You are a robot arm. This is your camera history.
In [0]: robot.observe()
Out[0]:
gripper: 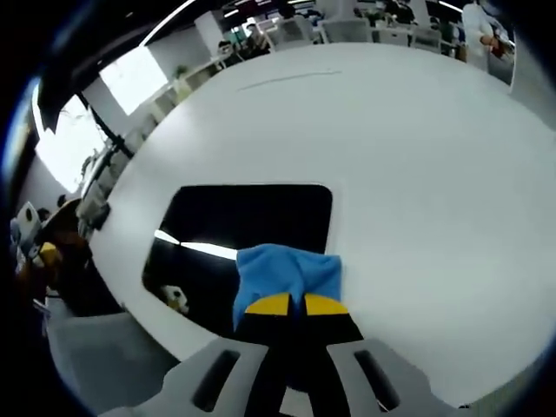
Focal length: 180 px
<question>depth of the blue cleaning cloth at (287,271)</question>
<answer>approximately 11.8 centimetres</answer>
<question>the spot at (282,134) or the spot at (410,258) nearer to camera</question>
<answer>the spot at (410,258)</answer>
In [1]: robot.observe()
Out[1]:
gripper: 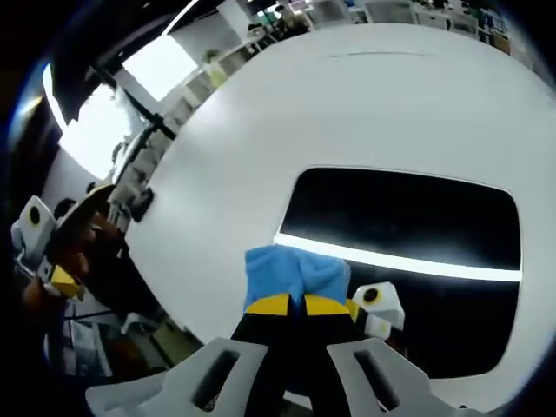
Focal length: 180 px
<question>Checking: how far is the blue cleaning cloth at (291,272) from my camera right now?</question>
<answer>approximately 11.6 centimetres</answer>
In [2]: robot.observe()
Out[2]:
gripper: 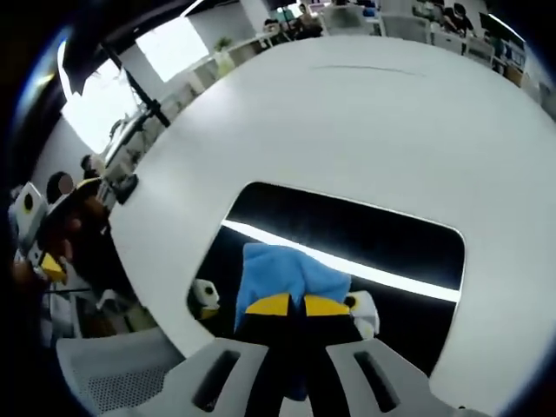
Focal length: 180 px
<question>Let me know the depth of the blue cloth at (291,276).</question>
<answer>approximately 11.4 centimetres</answer>
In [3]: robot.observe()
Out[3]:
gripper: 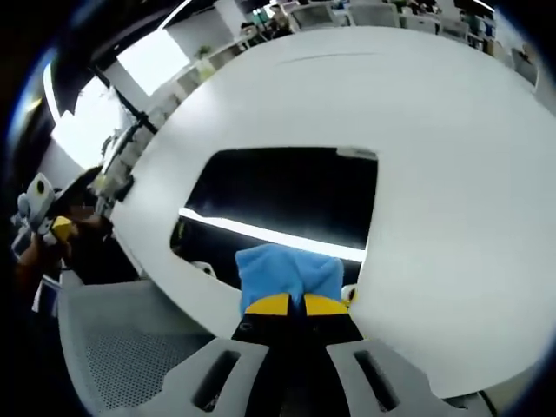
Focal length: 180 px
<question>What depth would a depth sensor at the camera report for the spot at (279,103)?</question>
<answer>approximately 26.7 centimetres</answer>
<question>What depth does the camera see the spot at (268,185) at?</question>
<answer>approximately 18.3 centimetres</answer>
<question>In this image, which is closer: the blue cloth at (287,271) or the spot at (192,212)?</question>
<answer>the blue cloth at (287,271)</answer>
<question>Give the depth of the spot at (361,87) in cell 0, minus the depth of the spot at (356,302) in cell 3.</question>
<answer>15.9 centimetres</answer>
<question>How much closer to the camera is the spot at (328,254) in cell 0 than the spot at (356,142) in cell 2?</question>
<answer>4.9 centimetres</answer>
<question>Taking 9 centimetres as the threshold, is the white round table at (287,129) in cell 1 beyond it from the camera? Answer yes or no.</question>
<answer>yes</answer>
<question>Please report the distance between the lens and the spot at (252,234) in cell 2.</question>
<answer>approximately 16.6 centimetres</answer>
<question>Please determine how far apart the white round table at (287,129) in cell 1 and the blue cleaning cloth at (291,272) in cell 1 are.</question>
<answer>approximately 19.2 centimetres</answer>
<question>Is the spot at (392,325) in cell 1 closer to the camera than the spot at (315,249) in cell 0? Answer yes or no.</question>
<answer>yes</answer>
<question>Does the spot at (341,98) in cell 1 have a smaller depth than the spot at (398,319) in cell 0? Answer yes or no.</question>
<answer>no</answer>
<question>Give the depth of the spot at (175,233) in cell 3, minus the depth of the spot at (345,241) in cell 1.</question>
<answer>7.7 centimetres</answer>
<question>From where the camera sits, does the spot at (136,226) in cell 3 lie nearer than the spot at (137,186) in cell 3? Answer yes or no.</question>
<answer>yes</answer>
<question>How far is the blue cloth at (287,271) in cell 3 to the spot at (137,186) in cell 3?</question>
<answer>approximately 49.0 centimetres</answer>
